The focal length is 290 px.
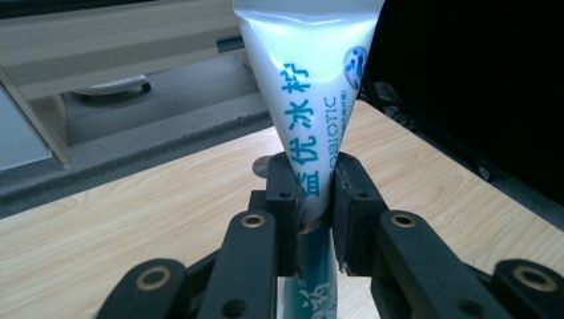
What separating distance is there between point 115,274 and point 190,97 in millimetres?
1547

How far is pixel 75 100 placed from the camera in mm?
1708

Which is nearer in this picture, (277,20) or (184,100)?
(277,20)

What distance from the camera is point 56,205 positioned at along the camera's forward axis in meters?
0.371

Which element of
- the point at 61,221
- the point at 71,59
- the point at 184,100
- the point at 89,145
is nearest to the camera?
the point at 61,221

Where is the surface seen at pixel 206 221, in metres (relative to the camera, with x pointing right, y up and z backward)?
(-0.093, -0.076, -0.354)

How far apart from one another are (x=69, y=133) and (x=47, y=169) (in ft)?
0.921

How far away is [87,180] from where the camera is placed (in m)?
1.231

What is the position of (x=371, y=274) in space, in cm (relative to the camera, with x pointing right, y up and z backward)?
(2.5, -3.2, -8.1)

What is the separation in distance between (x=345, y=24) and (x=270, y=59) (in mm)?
22

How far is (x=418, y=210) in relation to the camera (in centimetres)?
36.5

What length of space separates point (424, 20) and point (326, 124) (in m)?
1.272

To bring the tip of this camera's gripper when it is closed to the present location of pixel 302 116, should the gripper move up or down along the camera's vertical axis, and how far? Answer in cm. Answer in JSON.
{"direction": "up", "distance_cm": 2.0}

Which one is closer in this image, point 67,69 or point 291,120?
point 291,120

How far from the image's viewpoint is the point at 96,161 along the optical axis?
1.318 meters

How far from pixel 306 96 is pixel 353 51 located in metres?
0.018

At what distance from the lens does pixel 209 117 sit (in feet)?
5.149

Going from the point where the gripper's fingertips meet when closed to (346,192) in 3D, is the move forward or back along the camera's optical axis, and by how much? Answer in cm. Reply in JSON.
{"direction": "back", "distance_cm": 3.3}

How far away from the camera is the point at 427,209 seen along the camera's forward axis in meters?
0.366

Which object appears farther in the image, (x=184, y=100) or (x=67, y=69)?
(x=184, y=100)

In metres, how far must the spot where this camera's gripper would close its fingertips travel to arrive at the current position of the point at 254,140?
0.365

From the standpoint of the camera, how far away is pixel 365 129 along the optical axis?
49.1 centimetres

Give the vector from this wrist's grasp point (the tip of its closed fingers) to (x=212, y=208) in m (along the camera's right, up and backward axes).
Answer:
(-0.099, -0.054, -0.256)

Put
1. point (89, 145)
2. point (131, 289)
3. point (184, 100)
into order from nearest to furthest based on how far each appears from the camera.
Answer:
point (131, 289) < point (89, 145) < point (184, 100)

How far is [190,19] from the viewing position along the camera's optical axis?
122.4cm

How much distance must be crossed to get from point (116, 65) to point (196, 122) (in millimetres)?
460

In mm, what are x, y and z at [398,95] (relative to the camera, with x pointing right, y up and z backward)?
(582, 325, -1442)
